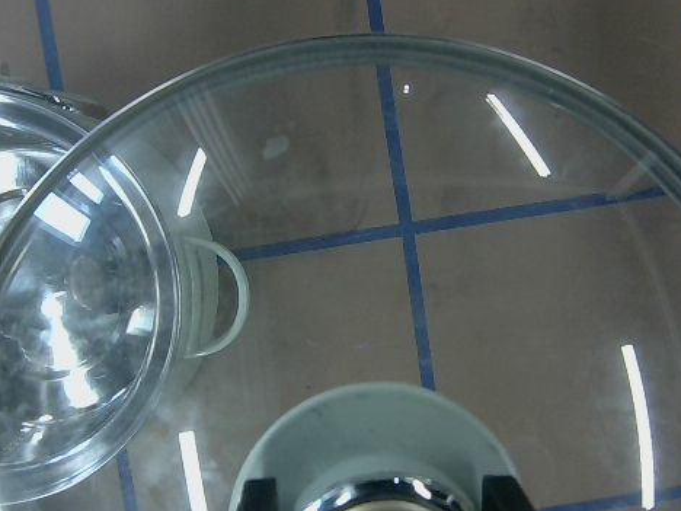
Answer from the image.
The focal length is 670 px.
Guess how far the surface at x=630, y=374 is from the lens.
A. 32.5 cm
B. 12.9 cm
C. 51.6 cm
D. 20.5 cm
C. 51.6 cm
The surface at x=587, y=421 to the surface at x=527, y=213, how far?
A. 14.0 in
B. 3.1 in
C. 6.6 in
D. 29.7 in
C. 6.6 in
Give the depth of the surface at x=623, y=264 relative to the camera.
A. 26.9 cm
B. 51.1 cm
B. 51.1 cm
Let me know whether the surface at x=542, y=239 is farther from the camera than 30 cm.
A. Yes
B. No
A. Yes
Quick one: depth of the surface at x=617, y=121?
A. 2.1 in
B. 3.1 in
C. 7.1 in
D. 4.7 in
C. 7.1 in
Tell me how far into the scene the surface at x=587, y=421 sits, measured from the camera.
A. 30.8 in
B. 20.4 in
B. 20.4 in
